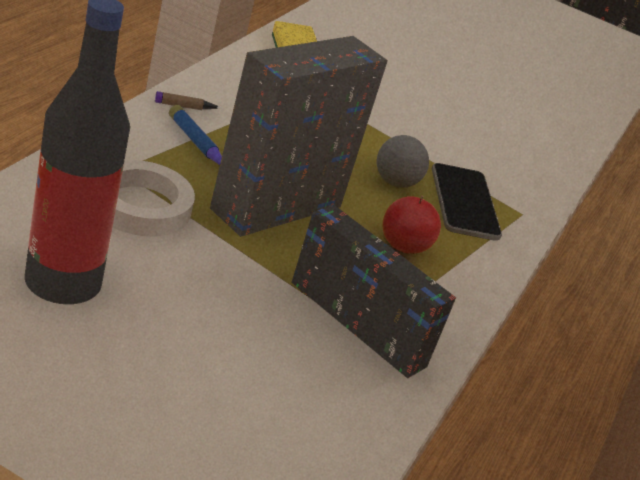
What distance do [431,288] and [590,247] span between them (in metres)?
1.681

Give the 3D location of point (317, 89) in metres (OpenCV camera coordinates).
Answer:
(-0.003, -0.160, 1.161)

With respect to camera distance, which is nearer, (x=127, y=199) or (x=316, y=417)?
(x=316, y=417)

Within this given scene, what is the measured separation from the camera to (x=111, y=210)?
1027 millimetres

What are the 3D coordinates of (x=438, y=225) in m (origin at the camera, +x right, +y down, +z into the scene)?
(0.137, -0.017, 1.261)

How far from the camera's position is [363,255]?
43.14 inches

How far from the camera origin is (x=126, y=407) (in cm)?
97.4

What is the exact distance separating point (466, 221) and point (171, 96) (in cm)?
41.1

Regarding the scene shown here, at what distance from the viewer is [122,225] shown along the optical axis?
3.855 feet

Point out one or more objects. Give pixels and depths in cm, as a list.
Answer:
- marker [184,101]: 141.8 cm

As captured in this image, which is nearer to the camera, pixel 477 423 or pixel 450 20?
pixel 450 20

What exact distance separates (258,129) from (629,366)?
1407mm

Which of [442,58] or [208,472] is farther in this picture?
[442,58]

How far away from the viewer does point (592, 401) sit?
2.179 metres

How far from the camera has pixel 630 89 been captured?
1863 millimetres

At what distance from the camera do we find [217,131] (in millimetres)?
1399

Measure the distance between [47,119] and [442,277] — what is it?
506mm

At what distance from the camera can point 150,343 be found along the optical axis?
1.049 meters
